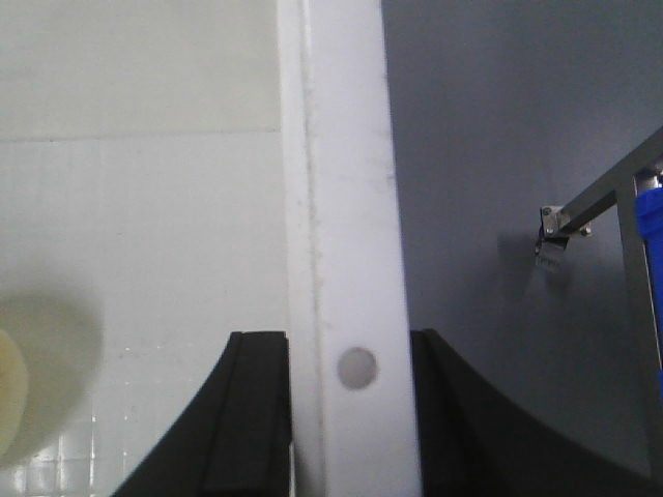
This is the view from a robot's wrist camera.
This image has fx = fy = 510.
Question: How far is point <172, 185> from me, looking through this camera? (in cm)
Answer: 31 centimeters

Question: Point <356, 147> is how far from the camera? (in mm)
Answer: 93 millimeters

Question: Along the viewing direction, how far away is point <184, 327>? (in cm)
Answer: 30 centimeters

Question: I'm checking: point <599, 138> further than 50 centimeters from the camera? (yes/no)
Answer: yes

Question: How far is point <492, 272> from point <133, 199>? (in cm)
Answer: 102 centimeters

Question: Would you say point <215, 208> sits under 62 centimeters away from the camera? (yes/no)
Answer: yes

